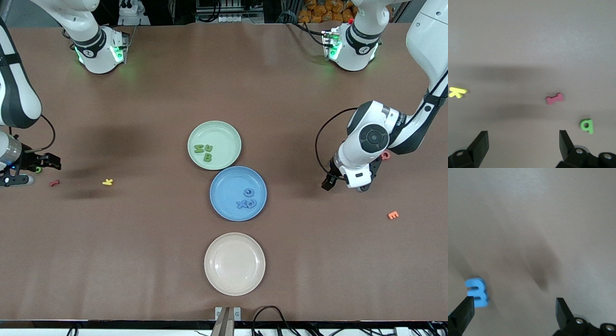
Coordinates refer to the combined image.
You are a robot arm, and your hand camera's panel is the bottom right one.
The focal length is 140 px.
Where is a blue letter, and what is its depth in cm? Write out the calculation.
Pixel: (476, 292)
Opposite edges: (474, 277), (480, 307)
Apparent size = sqrt((480 - 474)**2 + (307 - 277)**2) = 31 px
Real size ~ 4.1 cm
Depth = focal length * real size / apparent size = 140 * 4.1 / 31 = 18.5 cm
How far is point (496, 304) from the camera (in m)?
0.188
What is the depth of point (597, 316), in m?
0.180
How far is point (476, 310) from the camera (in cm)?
19.2
